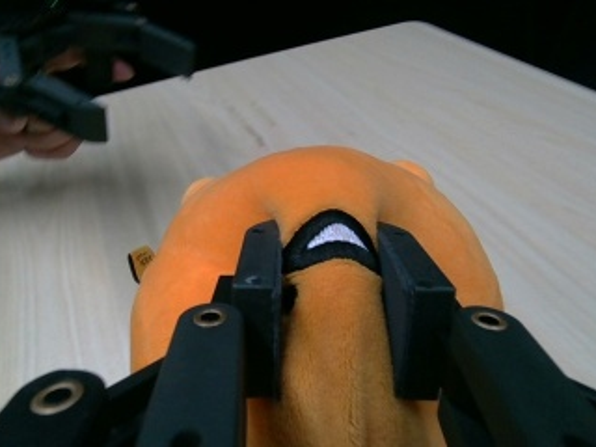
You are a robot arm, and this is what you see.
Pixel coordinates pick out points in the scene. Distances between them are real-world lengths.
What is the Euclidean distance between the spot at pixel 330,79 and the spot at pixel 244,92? Straight line: 4.0 in.
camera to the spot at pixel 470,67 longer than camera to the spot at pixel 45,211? Yes
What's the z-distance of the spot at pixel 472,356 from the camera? About 2.4 in.
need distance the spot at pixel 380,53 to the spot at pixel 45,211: 16.7 in or so.
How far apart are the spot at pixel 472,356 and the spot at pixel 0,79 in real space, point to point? 9.4 in
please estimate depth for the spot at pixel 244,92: It's about 17.9 in away.
